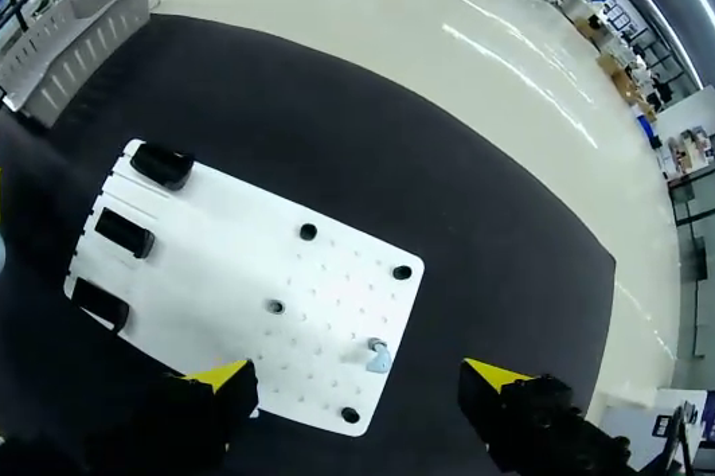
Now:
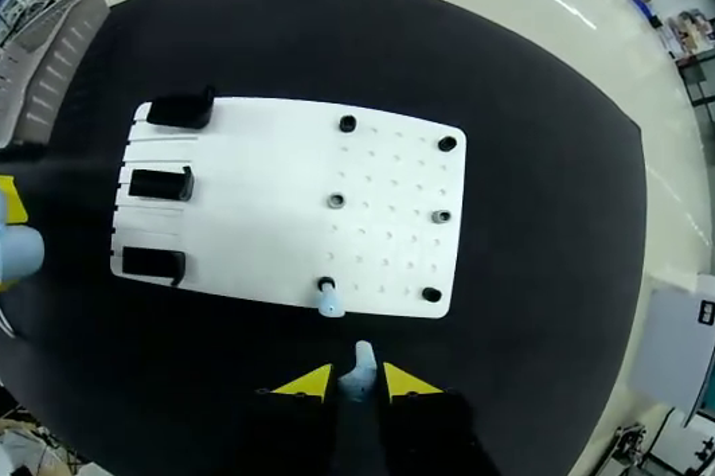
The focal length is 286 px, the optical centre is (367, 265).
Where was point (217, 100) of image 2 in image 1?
[196, 167]
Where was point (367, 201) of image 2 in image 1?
[307, 313]
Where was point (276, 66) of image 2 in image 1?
[261, 148]
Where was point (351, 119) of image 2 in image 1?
[312, 228]
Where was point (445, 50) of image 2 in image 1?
[430, 168]
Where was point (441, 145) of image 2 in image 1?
[395, 273]
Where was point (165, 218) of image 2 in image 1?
[121, 265]
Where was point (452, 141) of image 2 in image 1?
[407, 271]
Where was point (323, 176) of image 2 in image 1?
[270, 278]
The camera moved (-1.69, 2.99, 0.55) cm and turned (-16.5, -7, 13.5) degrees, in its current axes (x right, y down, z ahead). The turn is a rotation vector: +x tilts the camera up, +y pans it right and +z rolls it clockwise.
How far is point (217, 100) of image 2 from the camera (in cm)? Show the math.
Same point in image 1: (196, 167)
Lens distortion: too large to triangulate
Depth: about 17.9 cm
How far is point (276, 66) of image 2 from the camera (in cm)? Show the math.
Same point in image 1: (261, 148)
Lens distortion: too large to triangulate
Depth: about 18.8 cm
